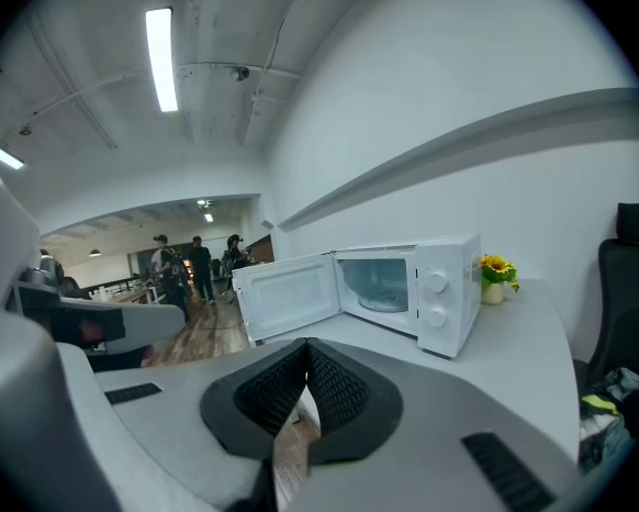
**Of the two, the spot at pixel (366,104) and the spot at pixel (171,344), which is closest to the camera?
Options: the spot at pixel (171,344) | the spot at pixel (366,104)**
the spot at pixel (366,104)

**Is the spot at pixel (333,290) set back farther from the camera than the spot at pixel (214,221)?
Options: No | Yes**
No

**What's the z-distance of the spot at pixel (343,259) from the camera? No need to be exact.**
2 feet

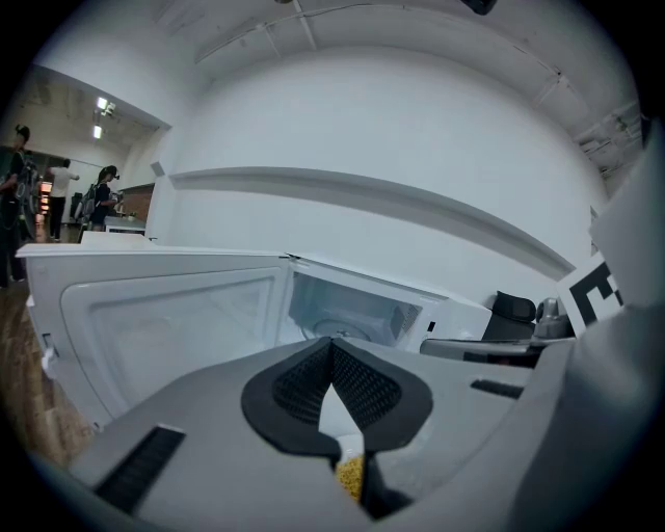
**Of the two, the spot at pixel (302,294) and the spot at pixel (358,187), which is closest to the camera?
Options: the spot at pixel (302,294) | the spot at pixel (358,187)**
the spot at pixel (302,294)

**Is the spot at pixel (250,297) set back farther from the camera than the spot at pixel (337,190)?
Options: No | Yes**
No

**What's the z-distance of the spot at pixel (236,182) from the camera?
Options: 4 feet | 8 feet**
4 feet

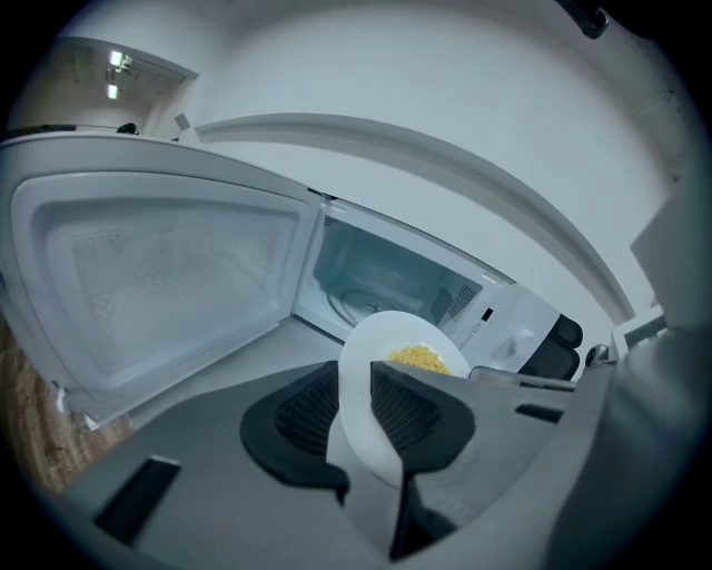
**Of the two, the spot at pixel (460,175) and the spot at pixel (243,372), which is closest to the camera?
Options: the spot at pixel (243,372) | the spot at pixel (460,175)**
the spot at pixel (243,372)

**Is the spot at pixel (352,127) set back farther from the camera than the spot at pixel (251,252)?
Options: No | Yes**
Yes

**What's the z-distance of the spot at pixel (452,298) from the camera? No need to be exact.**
1 foot

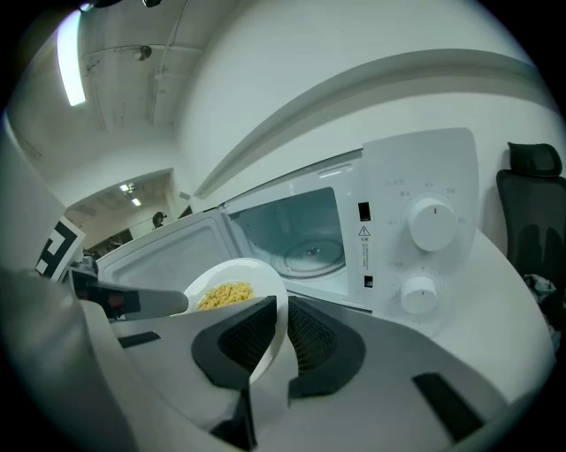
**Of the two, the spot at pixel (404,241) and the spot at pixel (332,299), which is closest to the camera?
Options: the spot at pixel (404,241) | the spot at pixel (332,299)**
the spot at pixel (404,241)

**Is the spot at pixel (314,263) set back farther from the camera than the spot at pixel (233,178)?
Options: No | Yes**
No

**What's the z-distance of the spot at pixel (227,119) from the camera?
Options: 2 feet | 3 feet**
3 feet

